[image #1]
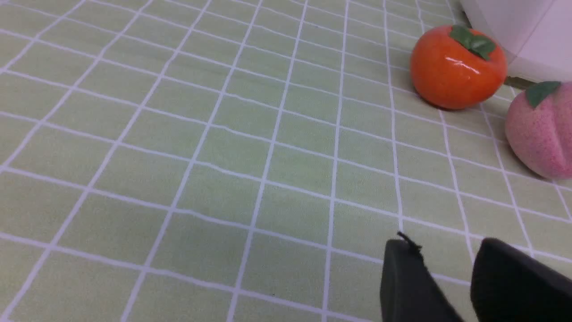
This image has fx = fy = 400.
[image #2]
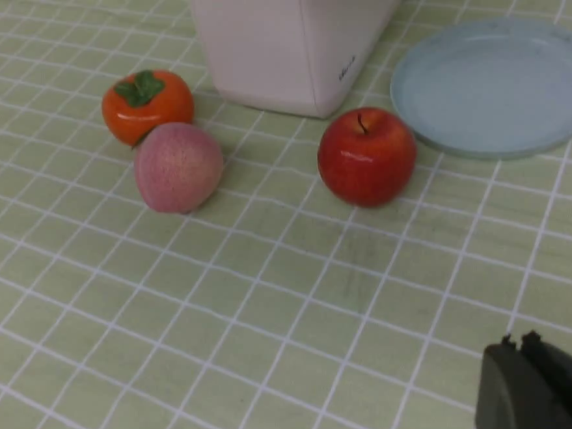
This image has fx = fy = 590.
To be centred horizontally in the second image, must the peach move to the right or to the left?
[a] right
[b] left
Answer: [a]
